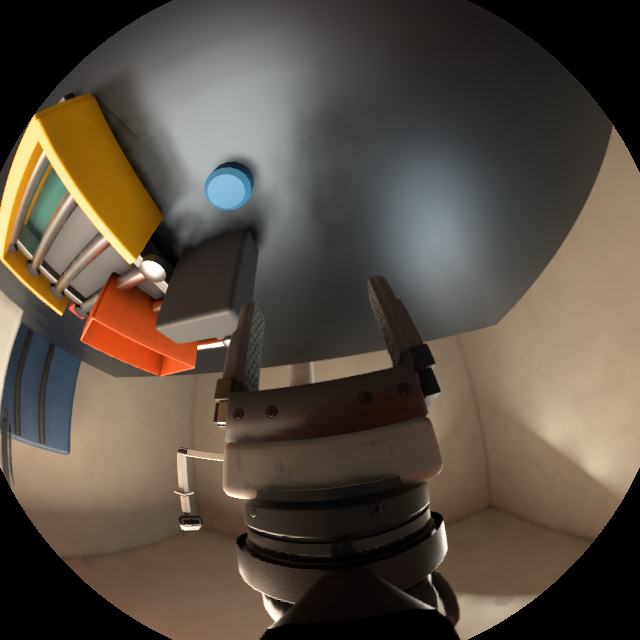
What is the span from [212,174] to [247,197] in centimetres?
5.0

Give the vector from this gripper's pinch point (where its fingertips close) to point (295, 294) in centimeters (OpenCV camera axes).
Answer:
(-4.3, -3.6, 27.7)

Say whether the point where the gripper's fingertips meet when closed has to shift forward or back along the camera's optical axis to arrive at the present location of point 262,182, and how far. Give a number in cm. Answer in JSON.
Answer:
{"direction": "forward", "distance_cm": 7.9}

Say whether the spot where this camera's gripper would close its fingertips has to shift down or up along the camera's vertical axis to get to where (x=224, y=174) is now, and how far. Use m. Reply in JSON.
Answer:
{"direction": "up", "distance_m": 0.138}

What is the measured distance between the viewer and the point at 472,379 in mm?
2193

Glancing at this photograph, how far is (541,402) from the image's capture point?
0.977 meters

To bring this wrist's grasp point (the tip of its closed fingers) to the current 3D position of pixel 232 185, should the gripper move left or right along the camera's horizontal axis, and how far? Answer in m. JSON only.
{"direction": "left", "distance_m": 0.089}

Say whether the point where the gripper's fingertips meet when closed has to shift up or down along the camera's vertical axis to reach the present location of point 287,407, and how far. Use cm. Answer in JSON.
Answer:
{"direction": "down", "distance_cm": 4.2}

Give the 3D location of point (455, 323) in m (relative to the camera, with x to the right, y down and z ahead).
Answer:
(0.450, 0.012, 0.606)

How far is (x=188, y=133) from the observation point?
0.434ft

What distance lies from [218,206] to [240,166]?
53mm

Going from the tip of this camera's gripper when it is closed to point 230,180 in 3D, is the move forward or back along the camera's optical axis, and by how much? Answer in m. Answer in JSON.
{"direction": "forward", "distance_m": 0.046}

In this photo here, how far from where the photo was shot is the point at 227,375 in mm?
91

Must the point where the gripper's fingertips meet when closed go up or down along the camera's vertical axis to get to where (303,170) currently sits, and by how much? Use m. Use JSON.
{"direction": "up", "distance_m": 0.159}

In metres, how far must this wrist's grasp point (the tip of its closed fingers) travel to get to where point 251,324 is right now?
0.041

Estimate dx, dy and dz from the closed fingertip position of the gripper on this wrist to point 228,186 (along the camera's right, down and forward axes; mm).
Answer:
(-94, -130, 52)

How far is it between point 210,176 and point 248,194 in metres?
0.049

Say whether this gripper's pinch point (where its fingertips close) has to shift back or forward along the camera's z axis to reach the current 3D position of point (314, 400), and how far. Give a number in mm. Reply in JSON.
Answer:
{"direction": "back", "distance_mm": 64}

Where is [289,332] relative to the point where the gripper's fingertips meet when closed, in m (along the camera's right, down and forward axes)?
(-0.074, 0.045, 0.409)

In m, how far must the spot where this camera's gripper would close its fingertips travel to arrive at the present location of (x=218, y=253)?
0.183
